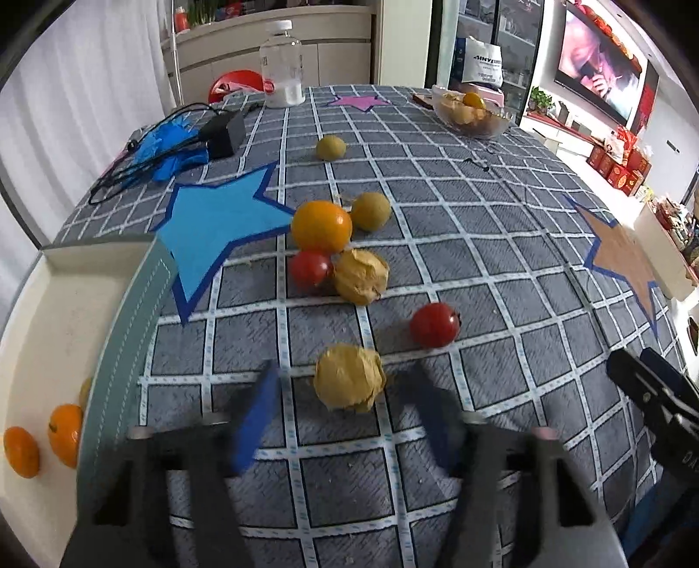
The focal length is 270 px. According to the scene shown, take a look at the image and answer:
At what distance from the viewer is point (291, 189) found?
20.6 cm

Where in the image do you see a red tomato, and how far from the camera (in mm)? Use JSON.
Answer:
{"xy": [435, 324], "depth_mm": 121}

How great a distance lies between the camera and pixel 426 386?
0.095 metres

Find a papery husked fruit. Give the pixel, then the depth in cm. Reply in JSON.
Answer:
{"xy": [349, 383], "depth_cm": 10.1}

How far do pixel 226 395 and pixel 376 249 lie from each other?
12.2 centimetres

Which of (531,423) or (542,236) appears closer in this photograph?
(531,423)

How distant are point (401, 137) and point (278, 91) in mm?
228

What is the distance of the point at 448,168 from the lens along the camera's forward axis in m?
0.231

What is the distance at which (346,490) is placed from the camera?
9.4 cm

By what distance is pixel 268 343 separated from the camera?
0.133m

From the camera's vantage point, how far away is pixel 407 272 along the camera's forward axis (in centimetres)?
15.8

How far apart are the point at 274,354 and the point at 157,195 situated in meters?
0.228

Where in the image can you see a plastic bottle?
(282,65)

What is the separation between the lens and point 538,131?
1.508 metres

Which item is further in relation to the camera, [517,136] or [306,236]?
[517,136]

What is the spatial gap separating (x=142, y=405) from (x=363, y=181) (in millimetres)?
229

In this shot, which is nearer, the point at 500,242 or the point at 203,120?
the point at 500,242

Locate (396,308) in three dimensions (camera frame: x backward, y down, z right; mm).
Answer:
(-145, 6, 29)

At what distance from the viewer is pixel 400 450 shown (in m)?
0.104

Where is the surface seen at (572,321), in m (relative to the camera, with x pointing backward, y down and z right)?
(-0.136, 0.016, 0.160)

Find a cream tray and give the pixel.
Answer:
(57, 331)
